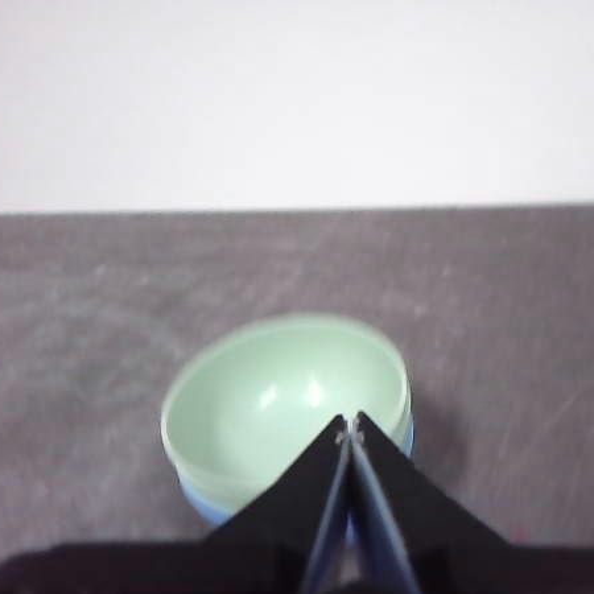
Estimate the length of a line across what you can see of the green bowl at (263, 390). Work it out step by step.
Real size ≈ 13.6 cm
Edges: (166, 448), (400, 355)
Size in pixels = sqrt((400 - 166)^2 + (448 - 355)^2) = 252 px
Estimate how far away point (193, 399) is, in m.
0.36
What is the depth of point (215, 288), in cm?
65.2
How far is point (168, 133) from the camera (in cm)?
81.1
